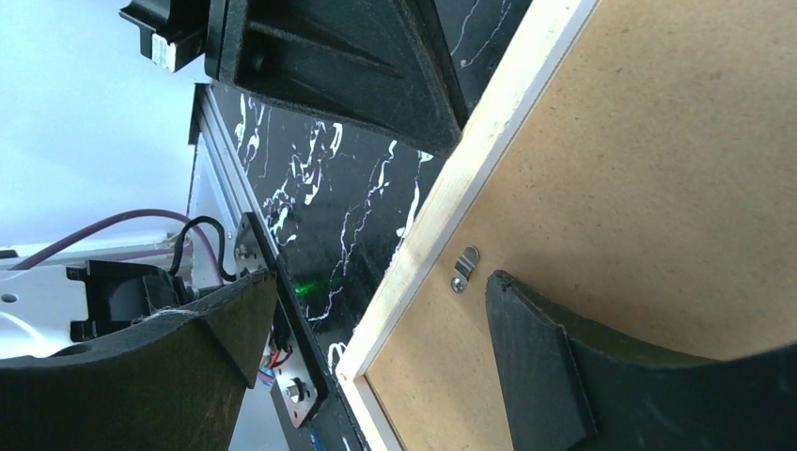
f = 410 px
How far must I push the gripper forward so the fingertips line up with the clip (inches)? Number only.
0.4
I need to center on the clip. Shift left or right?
right
